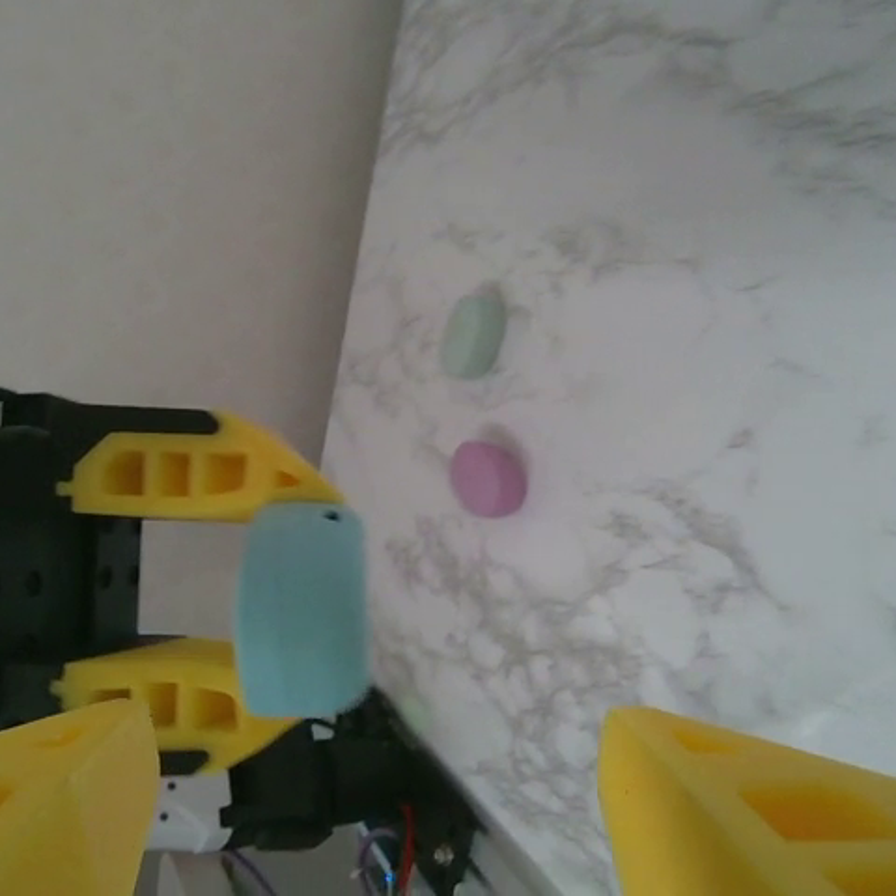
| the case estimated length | 4.4 cm |
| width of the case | 2.6 cm |
